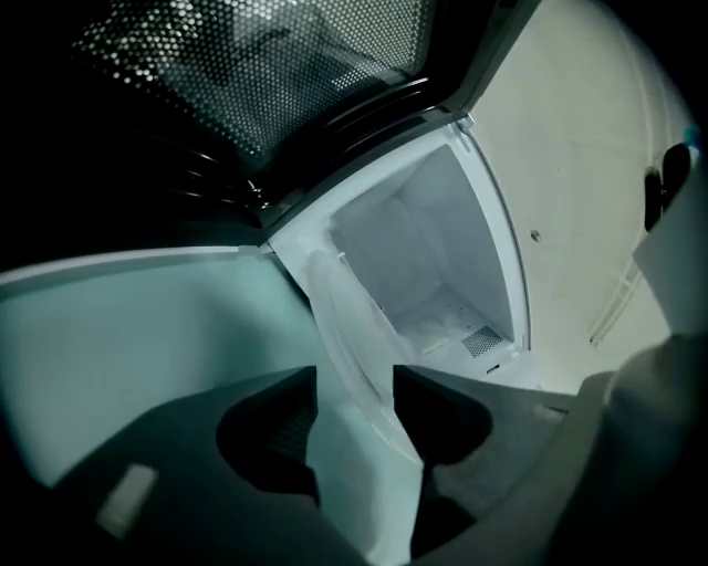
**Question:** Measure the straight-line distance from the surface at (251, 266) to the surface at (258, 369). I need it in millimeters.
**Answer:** I get 89mm.

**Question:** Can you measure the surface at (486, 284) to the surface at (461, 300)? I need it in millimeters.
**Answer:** Approximately 131mm.

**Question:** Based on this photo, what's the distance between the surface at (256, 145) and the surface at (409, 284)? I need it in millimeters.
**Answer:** About 425mm apart.

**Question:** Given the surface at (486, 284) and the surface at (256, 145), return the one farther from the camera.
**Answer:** My answer is the surface at (486, 284).

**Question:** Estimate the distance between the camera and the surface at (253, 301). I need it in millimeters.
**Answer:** About 123mm.

